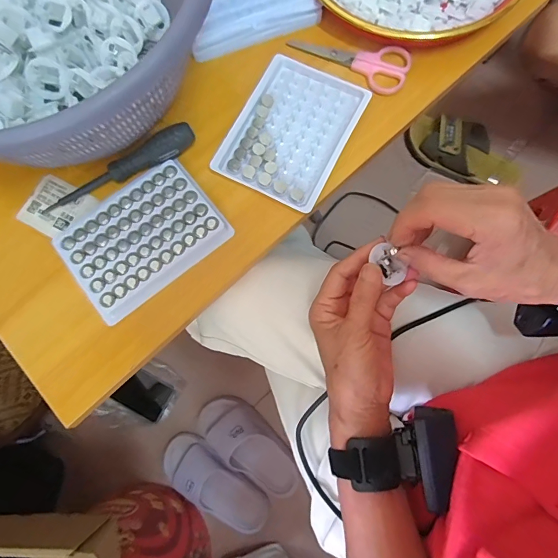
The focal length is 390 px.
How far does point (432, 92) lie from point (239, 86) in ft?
0.600

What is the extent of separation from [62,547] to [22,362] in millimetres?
180

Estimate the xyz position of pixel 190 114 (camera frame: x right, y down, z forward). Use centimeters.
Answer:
(-8.4, -15.7, 37.8)

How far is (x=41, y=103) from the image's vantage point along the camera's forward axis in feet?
1.133

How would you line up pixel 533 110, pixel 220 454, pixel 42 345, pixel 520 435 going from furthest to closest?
pixel 533 110
pixel 220 454
pixel 42 345
pixel 520 435

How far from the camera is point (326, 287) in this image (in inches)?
12.35

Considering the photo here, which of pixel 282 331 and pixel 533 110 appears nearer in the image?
pixel 282 331

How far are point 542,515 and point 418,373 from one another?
144mm

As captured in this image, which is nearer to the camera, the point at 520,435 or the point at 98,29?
the point at 520,435

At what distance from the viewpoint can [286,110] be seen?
361 millimetres

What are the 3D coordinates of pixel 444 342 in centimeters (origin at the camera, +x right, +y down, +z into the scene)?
(15.1, 5.8, 36.0)

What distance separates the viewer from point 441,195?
0.252m

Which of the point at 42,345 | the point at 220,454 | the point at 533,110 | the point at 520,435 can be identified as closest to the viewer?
the point at 520,435

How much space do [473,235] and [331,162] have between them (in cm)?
15.1

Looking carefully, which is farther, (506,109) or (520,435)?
(506,109)

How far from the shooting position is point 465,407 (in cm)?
31.4

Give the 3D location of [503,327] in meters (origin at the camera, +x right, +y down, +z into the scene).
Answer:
(0.199, 0.043, 0.350)

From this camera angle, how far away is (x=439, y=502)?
0.287m

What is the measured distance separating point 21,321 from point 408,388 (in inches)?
13.18

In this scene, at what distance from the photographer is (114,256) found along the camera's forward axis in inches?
12.86

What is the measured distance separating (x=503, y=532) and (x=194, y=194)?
0.320 metres

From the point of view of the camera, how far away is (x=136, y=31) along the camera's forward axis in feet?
1.196

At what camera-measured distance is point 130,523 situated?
568 mm
